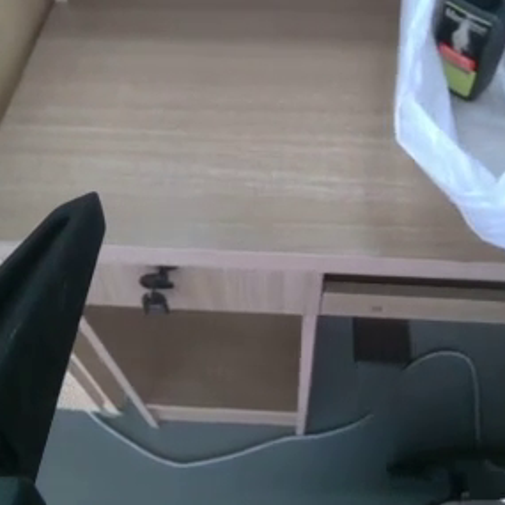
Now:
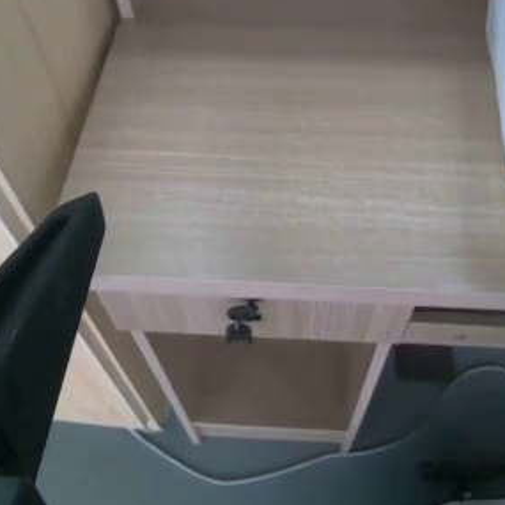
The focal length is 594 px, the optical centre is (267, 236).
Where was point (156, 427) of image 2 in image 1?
[114, 411]
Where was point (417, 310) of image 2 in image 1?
[327, 279]
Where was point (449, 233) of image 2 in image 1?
[350, 202]
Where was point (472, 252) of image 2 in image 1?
[371, 220]
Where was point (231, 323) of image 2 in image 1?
[145, 292]
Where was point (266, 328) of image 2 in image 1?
[186, 299]
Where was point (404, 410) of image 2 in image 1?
[361, 394]
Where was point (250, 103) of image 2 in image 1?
[172, 82]
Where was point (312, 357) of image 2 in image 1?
[267, 340]
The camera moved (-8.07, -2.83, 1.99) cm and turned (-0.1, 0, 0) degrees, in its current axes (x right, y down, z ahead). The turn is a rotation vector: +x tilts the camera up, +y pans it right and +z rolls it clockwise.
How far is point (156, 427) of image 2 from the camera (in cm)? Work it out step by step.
Match in image 1: (114, 411)
Lens distortion: small
Corrected for the turn = (114, 411) rotated by (0.1, 0, 0) degrees = (114, 410)
Parallax in x = 114 - 156 = -42 px
Pixels from centre = 114 - 267 = -153 px
Depth = (focal length · move right - pixels from centre · move ahead) / parallax = (594 · (-8.07) - (-153) · 1.99) / (-42) = (-4793.58 - (-304.47)) / (-42) = -4489.11 / (-42) = 106.9 cm
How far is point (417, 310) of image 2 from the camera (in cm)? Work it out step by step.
Match in image 1: (327, 279)
Lens distortion: small
Corrected for the turn = (327, 279) rotated by (0.1, 0, 0) degrees = (327, 278)
Parallax in x = 327 - 417 = -90 px
Pixels from centre = 327 - 267 = 60 px
Depth = (focal length · move right - pixels from centre · move ahead) / parallax = (594 · (-8.07) - 60 · 1.99) / (-90) = (-4793.58 - 119.4) / (-90) = -4912.98 / (-90) = 54.6 cm
